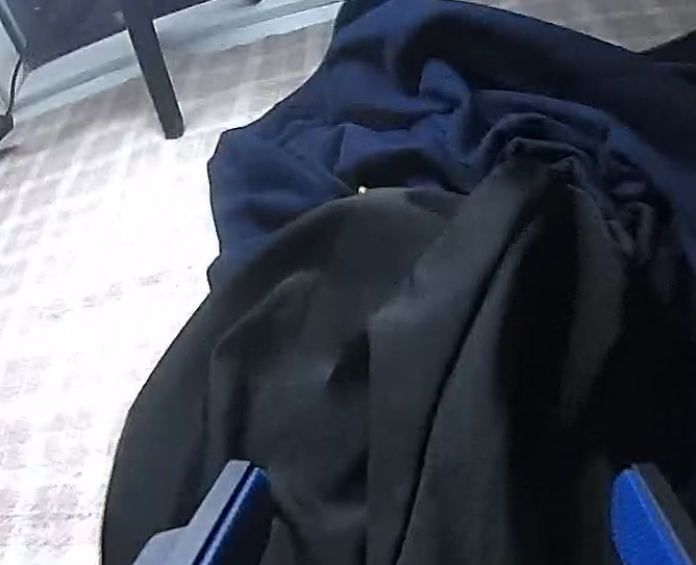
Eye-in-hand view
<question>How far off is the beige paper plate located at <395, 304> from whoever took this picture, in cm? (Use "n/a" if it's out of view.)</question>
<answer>n/a</answer>
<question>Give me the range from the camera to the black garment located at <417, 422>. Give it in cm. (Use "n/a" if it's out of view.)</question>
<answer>13.5 centimetres.</answer>
